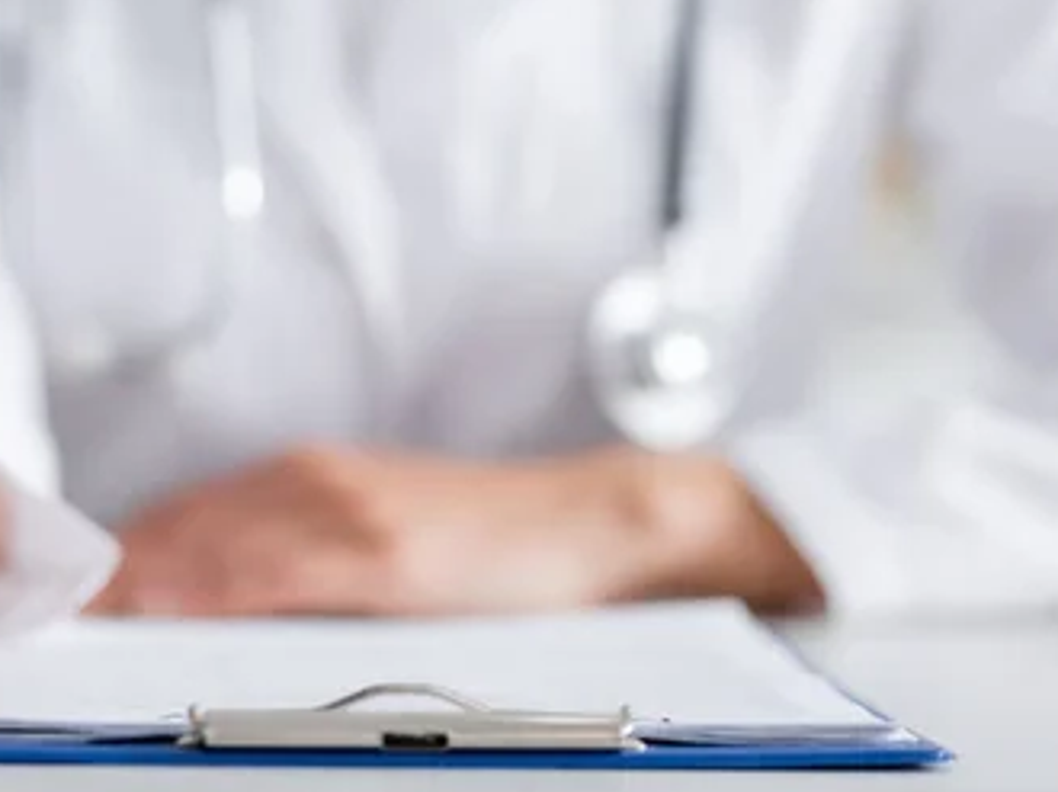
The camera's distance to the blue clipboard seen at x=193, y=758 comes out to 767mm.
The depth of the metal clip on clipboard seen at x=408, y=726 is 770mm.
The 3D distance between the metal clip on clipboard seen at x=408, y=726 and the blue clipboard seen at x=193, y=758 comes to 44mm.
